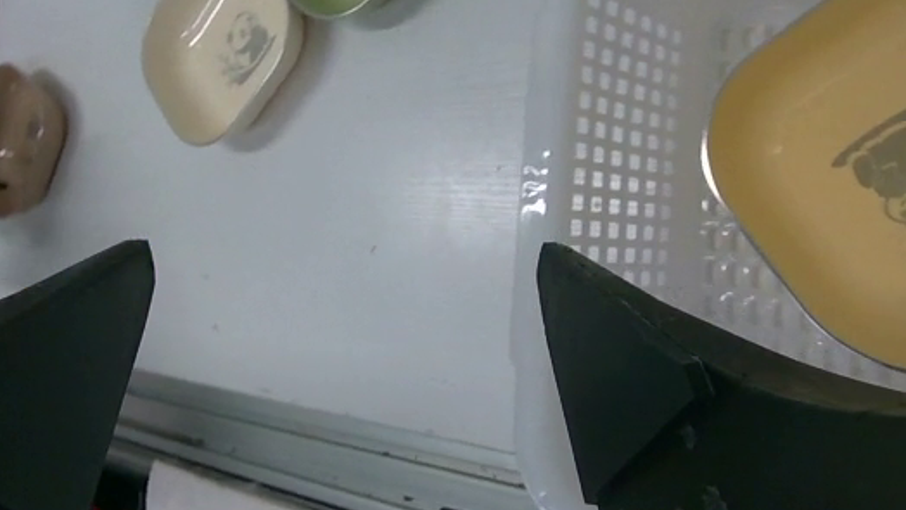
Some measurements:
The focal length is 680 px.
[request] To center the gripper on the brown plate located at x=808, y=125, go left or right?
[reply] right
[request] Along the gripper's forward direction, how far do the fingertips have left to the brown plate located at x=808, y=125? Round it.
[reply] about 11 cm
